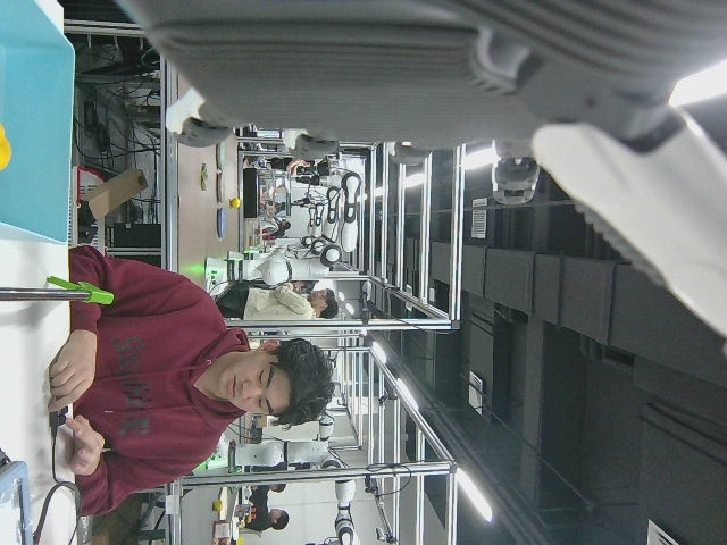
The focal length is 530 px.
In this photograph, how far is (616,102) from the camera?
0.454 feet

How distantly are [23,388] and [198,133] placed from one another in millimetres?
857

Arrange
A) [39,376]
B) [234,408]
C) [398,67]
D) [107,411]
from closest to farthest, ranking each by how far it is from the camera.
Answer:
1. [398,67]
2. [39,376]
3. [107,411]
4. [234,408]

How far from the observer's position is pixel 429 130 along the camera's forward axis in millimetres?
176

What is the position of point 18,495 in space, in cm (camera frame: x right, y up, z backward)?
(-46.0, -30.0, -69.4)

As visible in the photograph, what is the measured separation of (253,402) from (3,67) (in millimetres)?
832

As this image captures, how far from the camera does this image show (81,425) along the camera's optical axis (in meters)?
1.024

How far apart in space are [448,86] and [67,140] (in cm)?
84.5

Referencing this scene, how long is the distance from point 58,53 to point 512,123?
90.3 centimetres

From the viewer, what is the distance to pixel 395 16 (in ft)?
0.412

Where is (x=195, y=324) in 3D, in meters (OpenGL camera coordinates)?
(-0.423, -0.135, -1.313)

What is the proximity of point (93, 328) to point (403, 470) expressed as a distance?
1552 mm

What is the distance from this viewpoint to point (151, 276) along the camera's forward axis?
129.2cm

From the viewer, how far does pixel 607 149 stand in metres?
0.155

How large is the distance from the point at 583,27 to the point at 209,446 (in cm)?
141.6

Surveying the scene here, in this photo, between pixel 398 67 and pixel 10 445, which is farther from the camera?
pixel 10 445

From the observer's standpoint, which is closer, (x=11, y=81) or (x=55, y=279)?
(x=11, y=81)

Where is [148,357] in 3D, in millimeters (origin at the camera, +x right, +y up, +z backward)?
(-517, -207, -1252)

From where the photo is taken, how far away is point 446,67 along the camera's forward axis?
0.138 m

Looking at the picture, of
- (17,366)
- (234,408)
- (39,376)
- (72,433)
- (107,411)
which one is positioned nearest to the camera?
(17,366)

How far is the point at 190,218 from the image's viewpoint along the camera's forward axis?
93.14 inches

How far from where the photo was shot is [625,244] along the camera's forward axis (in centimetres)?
19.3

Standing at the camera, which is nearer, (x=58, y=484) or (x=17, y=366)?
(x=17, y=366)
